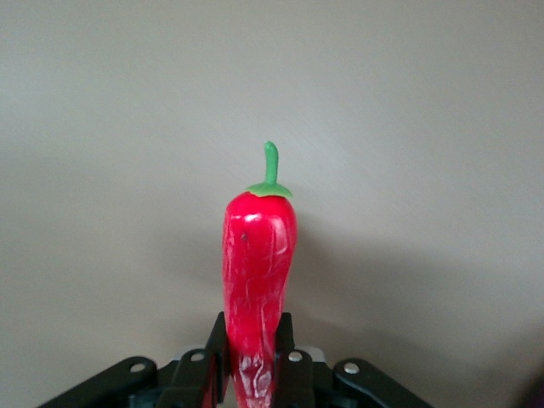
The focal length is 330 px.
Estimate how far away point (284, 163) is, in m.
0.200
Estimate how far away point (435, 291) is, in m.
0.189
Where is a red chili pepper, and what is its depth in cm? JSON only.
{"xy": [259, 229], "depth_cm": 10.7}
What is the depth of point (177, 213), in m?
0.208
